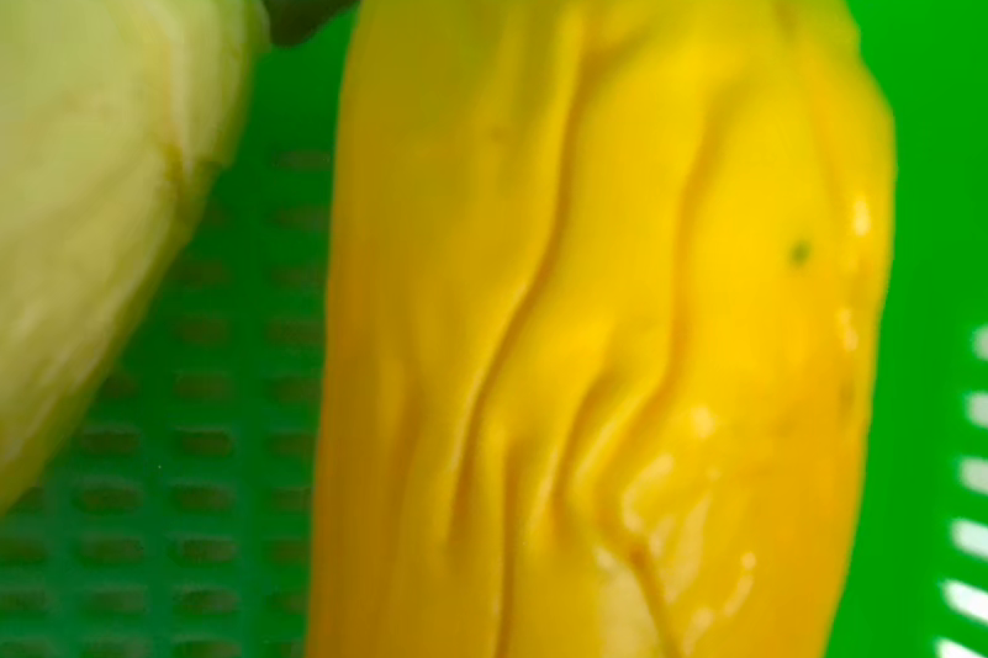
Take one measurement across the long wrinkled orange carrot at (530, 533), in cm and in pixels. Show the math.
Actual span ≈ 4.2 cm
Opposite edges: (313, 517), (848, 558)
Span in pixels = √((848 - 313)² + (558 - 517)²) = 537 px
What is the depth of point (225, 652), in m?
0.11
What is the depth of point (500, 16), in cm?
5.6
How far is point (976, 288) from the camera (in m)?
0.10
